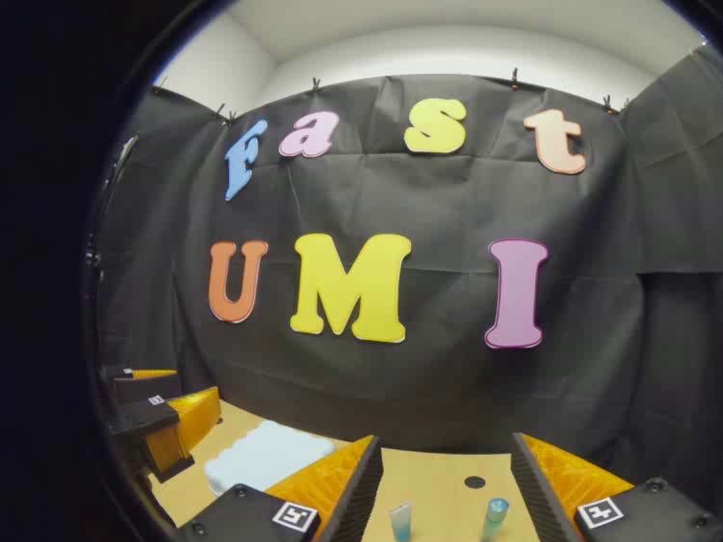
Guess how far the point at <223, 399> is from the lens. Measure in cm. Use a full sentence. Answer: The point at <223, 399> has a depth from the camera of 97.6 cm.
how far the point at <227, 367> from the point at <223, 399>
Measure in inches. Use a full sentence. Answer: Measured in 3D, the distance from the point at <227, 367> to the point at <223, 399> is 6.5 in.
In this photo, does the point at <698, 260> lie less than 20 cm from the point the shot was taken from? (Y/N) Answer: N.
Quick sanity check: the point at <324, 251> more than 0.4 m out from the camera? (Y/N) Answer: Y.
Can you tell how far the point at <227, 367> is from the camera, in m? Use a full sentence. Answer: Along the camera's viewing axis, the point at <227, 367> is 0.968 m out.
